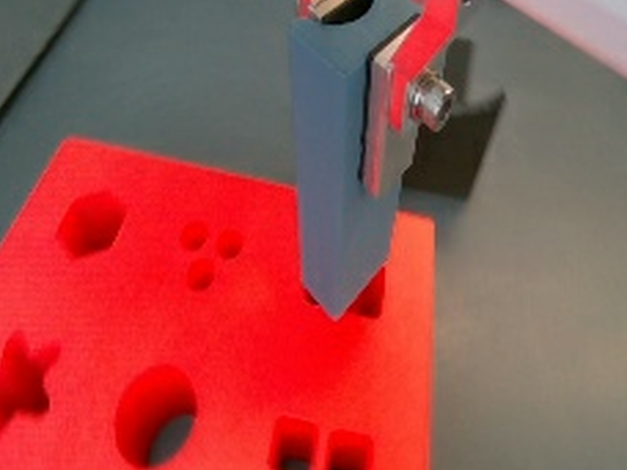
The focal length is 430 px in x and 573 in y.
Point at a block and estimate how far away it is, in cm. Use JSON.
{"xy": [347, 232], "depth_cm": 15.5}
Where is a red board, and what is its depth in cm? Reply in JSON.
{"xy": [133, 292], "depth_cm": 21.8}
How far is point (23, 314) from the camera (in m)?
0.208
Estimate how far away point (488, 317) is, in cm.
28.2
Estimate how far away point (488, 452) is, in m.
0.243
